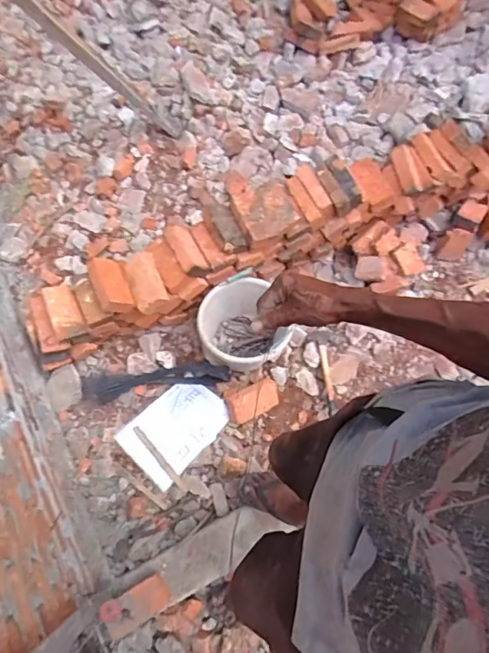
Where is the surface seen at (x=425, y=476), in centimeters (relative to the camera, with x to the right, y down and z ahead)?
(12.0, 10.0, 29.6)

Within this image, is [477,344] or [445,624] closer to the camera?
[445,624]

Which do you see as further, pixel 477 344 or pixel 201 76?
pixel 201 76

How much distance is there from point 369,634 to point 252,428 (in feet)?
3.59

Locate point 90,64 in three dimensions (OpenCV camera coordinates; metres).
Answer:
(-0.437, -0.741, 1.258)

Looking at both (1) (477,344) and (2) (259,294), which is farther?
(2) (259,294)

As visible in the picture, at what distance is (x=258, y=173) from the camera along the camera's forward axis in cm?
165.0

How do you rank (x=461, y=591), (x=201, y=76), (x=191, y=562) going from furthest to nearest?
1. (x=201, y=76)
2. (x=191, y=562)
3. (x=461, y=591)

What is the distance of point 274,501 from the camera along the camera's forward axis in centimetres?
123.1

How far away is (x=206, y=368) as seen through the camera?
137.4cm

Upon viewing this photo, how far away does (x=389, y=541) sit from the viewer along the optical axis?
307 mm

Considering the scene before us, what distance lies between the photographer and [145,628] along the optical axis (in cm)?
116.3

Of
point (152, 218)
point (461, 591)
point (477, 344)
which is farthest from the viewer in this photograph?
point (152, 218)

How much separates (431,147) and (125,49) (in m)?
1.23

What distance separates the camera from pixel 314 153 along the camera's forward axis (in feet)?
5.56

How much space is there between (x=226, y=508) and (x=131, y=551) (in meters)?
0.28

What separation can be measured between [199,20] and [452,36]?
41.46 inches

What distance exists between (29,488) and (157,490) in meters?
0.37

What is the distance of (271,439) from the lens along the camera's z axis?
53.93 inches

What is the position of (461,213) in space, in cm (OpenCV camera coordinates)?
(74.1, -38.5, 151.8)

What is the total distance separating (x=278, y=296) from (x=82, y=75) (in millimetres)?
1615

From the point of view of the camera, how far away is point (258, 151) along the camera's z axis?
65.65 inches

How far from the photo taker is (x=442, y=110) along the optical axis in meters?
1.75
